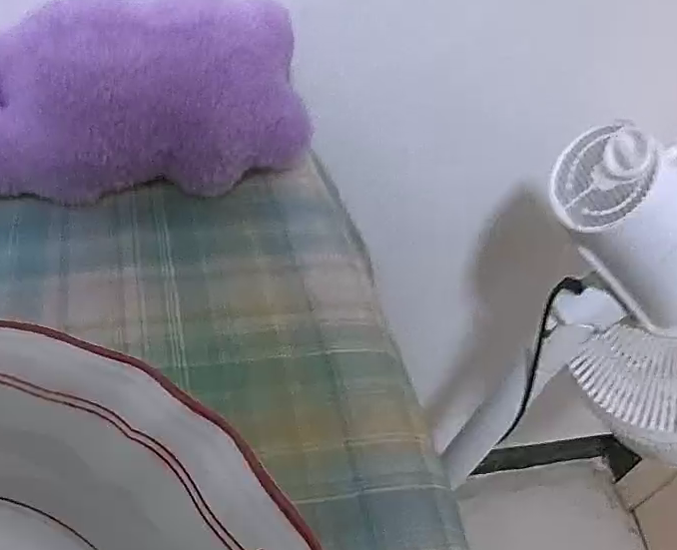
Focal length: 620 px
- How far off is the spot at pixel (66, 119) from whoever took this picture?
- 32.1 cm
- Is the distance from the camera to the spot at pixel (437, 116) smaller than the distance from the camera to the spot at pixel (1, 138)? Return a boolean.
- False
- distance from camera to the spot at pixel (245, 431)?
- 26.4 cm
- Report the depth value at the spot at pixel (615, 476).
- 119.7 cm
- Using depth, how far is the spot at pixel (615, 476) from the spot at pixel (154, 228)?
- 119.0 cm
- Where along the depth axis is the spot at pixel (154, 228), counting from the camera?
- 35.0 cm
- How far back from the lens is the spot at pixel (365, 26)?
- 43.8 cm
